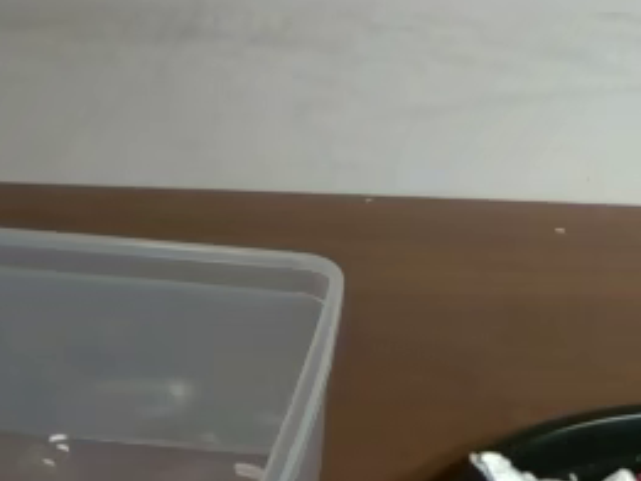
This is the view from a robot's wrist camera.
checking depth order, the point at <639, 310> or the point at <568, 121> nearer the camera?

The point at <639, 310>

Please estimate how far the point at <494, 84> lies from the point at <568, 121>. A rough figure will do.

6cm

Would you say the point at <131, 177> sits under 82cm away from the camera?

Yes

Given the point at <521, 467> and the point at <516, 212>, return the one farther from the camera.

The point at <516, 212>

Compute the depth of the point at <349, 469> in camera coordinates. A rough figure will do.

36cm

Please give distance of the point at <131, 177> from the point at <521, 467>. A rough figure will do.

42cm

